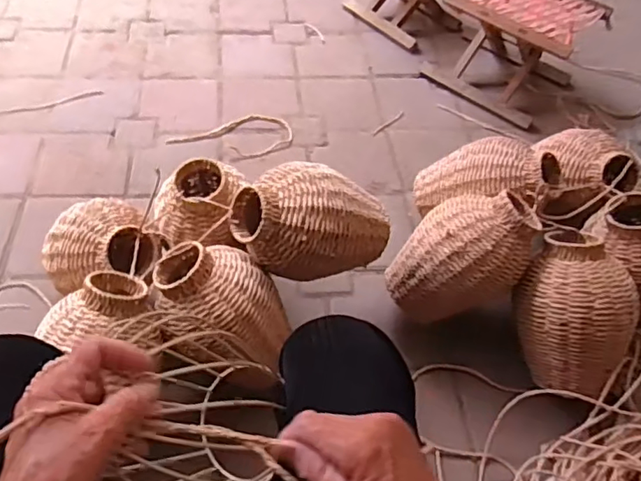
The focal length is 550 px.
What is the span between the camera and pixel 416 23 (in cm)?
171.0

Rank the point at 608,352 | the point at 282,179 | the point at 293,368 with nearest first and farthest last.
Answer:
1. the point at 293,368
2. the point at 282,179
3. the point at 608,352

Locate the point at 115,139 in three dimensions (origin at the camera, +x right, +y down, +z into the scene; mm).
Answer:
(-484, -237, 1251)

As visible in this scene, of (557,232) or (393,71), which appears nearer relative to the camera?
(557,232)

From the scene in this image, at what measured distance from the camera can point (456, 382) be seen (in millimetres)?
1003

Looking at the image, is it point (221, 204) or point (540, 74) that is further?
point (540, 74)

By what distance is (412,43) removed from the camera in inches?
62.42

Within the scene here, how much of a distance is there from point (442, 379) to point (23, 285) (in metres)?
0.774

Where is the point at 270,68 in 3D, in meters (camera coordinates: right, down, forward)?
(-0.144, -0.470, 1.492)

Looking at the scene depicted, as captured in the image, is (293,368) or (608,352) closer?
(293,368)

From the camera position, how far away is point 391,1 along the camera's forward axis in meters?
1.685

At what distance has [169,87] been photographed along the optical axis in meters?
1.386

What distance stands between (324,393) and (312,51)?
128.0 centimetres

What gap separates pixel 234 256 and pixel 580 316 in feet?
1.761

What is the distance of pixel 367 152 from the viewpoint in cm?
133.8

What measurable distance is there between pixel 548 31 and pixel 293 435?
1253mm

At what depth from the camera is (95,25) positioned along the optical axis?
4.969 ft

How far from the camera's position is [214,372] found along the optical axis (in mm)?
604

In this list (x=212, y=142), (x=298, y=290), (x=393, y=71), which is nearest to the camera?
(x=298, y=290)

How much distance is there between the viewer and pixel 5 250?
1017mm

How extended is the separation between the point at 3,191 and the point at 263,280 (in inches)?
26.46

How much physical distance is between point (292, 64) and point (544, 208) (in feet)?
2.589

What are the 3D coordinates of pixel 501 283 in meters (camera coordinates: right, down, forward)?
(0.288, 0.068, 0.936)
